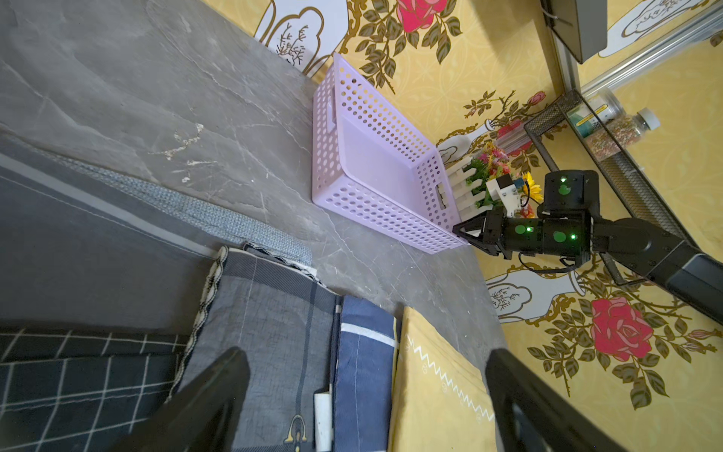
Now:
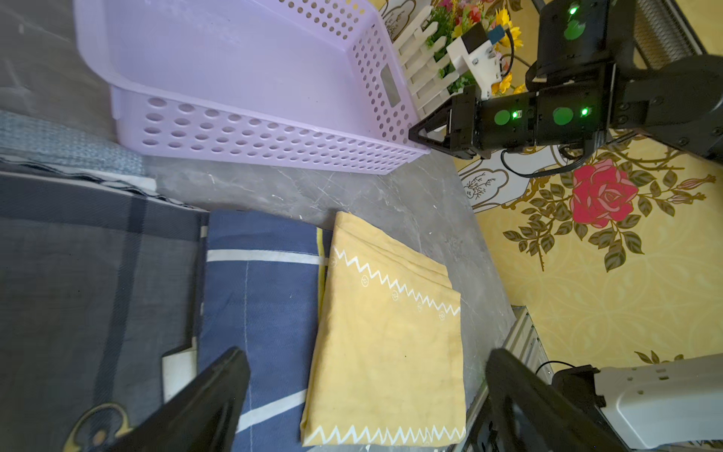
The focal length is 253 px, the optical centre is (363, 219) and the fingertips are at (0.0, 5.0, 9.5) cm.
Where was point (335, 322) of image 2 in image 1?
[409, 398]
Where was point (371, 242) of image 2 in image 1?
[428, 336]
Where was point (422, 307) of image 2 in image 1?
[463, 405]
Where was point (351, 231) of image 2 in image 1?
[416, 324]
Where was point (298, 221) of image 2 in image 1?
[384, 310]
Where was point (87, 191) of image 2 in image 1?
[297, 275]
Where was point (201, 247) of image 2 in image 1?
[336, 319]
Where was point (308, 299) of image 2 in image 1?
[387, 374]
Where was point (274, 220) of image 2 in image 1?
[373, 308]
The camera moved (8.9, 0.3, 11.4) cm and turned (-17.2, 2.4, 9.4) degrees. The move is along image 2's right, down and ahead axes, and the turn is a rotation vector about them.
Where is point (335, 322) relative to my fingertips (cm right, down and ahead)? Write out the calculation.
In image 1: (409, 398)
Lens distortion: small
Without the rotation = (409, 398) rotated by (17.2, -2.4, -9.4) degrees = (411, 294)
Shift in x = 411 − 335 = 76 px
Pixels from centre = 411 − 363 = 48 px
Depth = (focal length × move right − pixels from centre × move ahead) / shift = (253 × 8.9 − 48 × 11.4) / 76 = (2251.7 − 547.2) / 76 = 1704.5 / 76 = 22.4 cm
Right of the camera ≈ -2.5 cm
Down from the camera ≈ 8.6 cm
From the fingertips = (right, down, depth) − fingertips = (-2.5, 8.6, 22.4) − (0.0, 5.0, 9.5) = (-2.5, 3.6, 12.9) cm
Would closing now pinch that exact spot? no
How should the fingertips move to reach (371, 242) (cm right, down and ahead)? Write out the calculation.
In image 1: (428, 336)
Lens distortion: small
Without the rotation = (428, 336) rotated by (17.2, -2.4, -9.4) degrees = (423, 243)
Shift in x = 423 − 371 = 52 px
Pixels from centre = 423 − 363 = 60 px
Depth = (focal length × move right − pixels from centre × move ahead) / shift = (253 × 8.9 − 60 × 11.4) / 52 = (2251.7 − 684) / 52 = 1567.7 / 52 = 30.1 cm
Right of the camera ≈ 1.0 cm
Down from the camera ≈ 2.5 cm
From the fingertips = (right, down, depth) − fingertips = (1.0, 2.5, 30.1) − (0.0, 5.0, 9.5) = (1.0, -2.5, 20.6) cm
Would closing now pinch that exact spot? no
